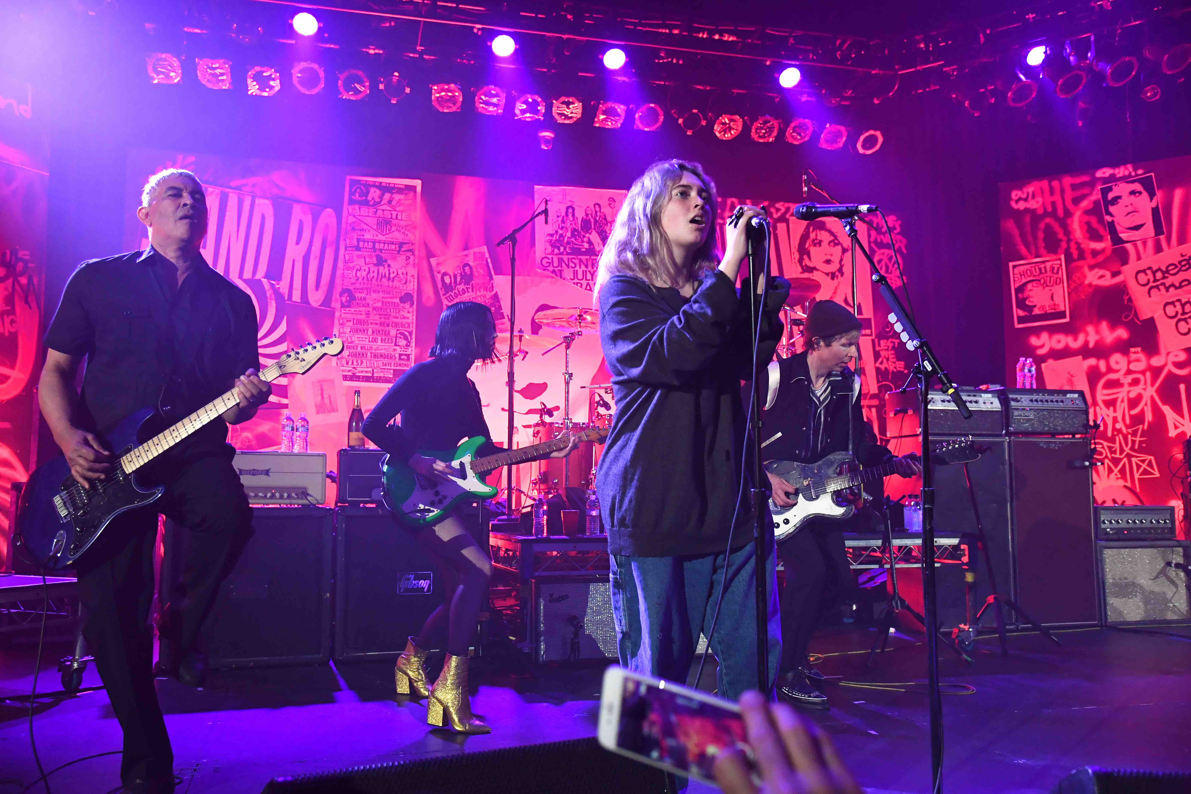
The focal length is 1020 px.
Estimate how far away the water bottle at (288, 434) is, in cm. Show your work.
Edge pixels: (287, 411), (286, 451)
Physical span parallel to the image plane ≈ 20.7 cm
Span in the image = sqrt((287 - 286)^2 + (451 - 411)^2) = 40 px
Distance = focal length * physical span / span in the image = 1020 * 20.7 / 40 = 527.9 cm
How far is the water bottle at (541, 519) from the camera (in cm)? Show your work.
Edge pixels: (539, 495), (540, 537)
Physical span parallel to the image plane ≈ 21.1 cm
Span in the image = sqrt((540 - 539)^2 + (537 - 495)^2) = 42 px
Distance = focal length * physical span / span in the image = 1020 * 21.1 / 42 = 512.4 cm
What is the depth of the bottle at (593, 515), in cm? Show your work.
Edge pixels: (594, 488), (593, 536)
Physical span parallel to the image plane ≈ 24.8 cm
Span in the image = sqrt((594 - 593)^2 + (536 - 488)^2) = 48 px
Distance = focal length * physical span / span in the image = 1020 * 24.8 / 48 = 527.0 cm
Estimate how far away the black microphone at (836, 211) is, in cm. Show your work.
Edge pixels: (793, 210), (877, 210)
Physical span parallel to the image plane ≈ 22.3 cm
Span in the image = 877 - 793 = 84 px
Distance = focal length * physical span / span in the image = 1020 * 22.3 / 84 = 270.8 cm
